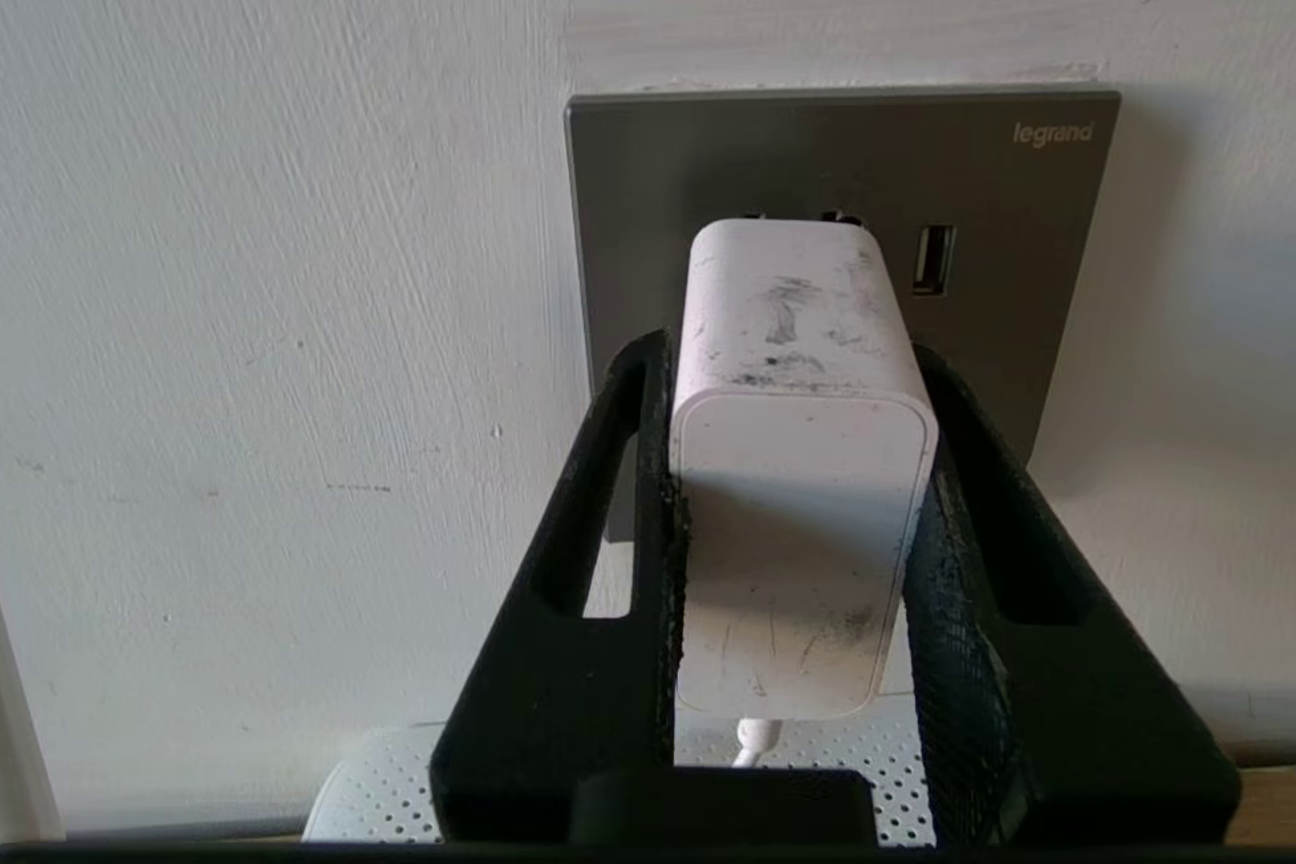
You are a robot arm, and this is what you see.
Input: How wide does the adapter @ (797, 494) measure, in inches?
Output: ~1.1 in.
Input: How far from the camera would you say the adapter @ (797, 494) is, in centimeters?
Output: ~9.8 cm.
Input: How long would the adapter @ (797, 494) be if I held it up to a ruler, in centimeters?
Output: ~7.0 cm.
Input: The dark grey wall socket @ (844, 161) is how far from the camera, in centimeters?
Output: ~13.9 cm.
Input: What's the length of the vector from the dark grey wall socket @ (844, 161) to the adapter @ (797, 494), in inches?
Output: ~2.5 in.
